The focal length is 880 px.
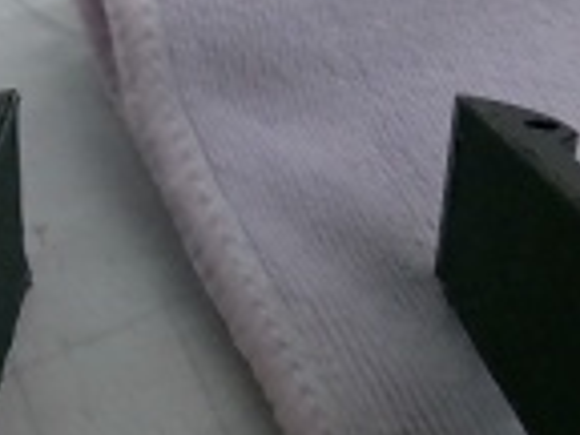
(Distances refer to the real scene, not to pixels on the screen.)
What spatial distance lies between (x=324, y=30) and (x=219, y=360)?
43mm

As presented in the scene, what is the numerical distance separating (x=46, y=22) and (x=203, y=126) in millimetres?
36

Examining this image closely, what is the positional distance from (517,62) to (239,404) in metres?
0.06

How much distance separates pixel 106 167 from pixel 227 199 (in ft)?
0.07

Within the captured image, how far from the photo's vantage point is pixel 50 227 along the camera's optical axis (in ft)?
0.36

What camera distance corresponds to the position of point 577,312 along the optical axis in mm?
78

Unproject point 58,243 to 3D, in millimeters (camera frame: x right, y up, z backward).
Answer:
(-29, -3, -108)

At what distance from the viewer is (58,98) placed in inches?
4.53

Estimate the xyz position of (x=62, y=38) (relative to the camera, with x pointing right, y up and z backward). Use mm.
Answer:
(-32, 25, -120)

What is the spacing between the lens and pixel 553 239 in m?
0.08

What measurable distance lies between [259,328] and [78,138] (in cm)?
3.4

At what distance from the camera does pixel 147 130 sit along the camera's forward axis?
103 millimetres

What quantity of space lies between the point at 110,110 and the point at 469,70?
48mm

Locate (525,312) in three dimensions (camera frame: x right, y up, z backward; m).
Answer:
(0.021, -0.008, -0.086)

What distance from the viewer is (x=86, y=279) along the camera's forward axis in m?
0.11

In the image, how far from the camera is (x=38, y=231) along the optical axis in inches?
4.24

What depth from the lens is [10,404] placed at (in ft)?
0.33

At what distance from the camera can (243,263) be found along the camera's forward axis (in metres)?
0.10
